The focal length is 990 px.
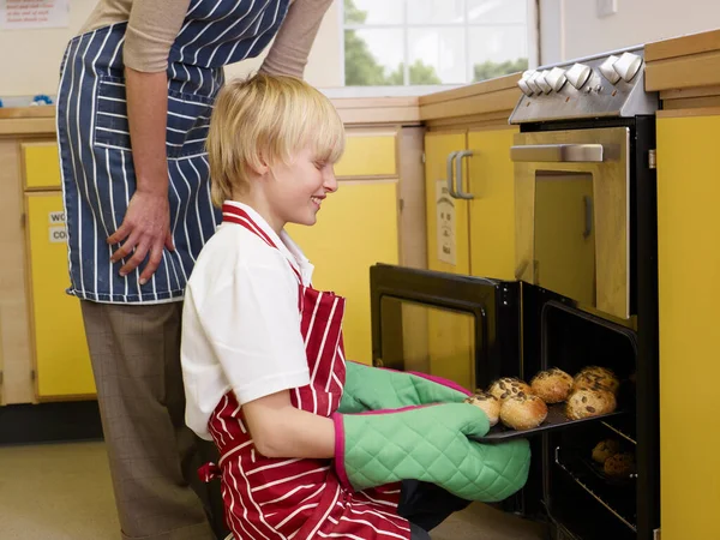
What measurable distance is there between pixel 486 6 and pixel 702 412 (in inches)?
108

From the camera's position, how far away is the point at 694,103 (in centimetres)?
124

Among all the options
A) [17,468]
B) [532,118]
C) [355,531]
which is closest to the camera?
[355,531]

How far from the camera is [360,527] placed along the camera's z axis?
1.25 meters

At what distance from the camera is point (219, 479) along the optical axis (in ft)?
6.32

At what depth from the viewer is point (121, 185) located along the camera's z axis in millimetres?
1600

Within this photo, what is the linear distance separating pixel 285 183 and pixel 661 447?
62cm

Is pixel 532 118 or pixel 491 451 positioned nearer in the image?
pixel 491 451

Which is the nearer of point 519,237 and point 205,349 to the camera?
point 205,349

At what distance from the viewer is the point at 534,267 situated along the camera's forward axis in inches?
65.9

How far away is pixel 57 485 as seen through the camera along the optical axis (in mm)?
2412

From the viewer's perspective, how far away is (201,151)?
173cm

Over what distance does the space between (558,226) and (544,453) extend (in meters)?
0.44

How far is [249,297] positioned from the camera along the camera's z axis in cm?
120

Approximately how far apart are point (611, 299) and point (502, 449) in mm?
262

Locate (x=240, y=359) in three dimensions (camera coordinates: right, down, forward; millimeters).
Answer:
(-144, 108, 1193)

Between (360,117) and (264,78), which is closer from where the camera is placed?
(264,78)

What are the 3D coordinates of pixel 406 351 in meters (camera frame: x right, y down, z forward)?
(0.10, 0.17, 2.05)

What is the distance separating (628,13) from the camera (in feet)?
8.32

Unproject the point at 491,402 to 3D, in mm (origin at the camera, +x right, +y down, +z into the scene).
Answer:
(183, 185, 1381)

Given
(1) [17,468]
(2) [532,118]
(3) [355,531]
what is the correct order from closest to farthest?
(3) [355,531]
(2) [532,118]
(1) [17,468]

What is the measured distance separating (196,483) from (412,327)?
1.70ft

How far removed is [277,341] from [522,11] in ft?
10.0
